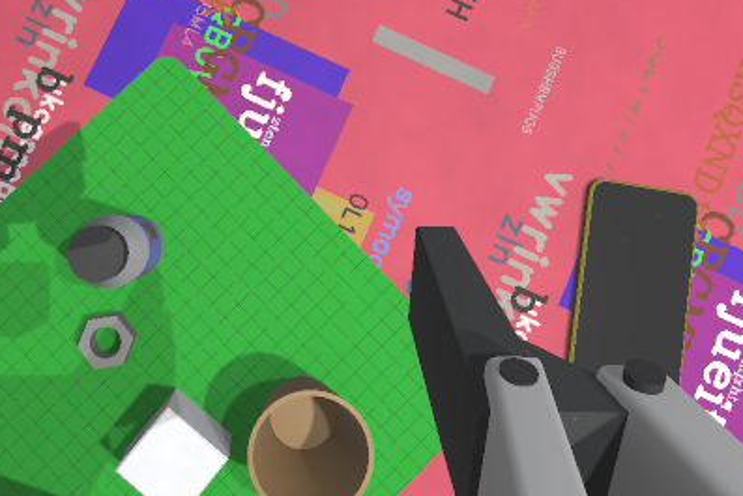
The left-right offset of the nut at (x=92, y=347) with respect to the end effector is 10.6 centimetres left.
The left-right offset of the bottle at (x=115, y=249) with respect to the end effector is 6.8 centimetres left.
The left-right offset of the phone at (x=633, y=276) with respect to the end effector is 26.2 centimetres right.
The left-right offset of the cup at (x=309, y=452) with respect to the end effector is 3.9 centimetres right.
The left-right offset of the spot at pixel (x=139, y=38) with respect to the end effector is 8.4 centimetres left.
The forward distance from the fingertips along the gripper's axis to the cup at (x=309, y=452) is 23.2 centimetres.
